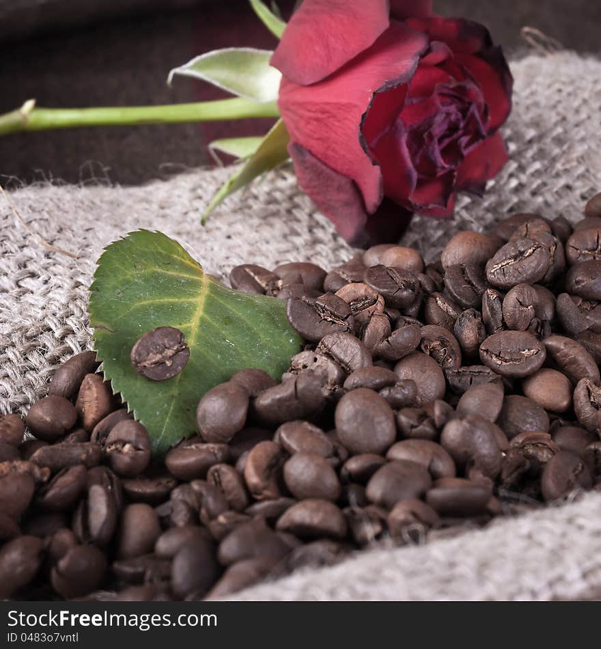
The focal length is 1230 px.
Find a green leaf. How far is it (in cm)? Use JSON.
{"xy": [190, 308], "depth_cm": 25.1}
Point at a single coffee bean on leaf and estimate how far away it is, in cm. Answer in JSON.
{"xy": [160, 353], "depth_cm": 23.5}
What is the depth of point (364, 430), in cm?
21.7
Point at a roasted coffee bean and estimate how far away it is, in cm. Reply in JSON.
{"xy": [250, 543], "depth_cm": 20.0}
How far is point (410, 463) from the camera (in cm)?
20.9
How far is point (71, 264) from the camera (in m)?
0.28
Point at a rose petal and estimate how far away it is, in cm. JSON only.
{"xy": [349, 105], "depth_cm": 26.3}
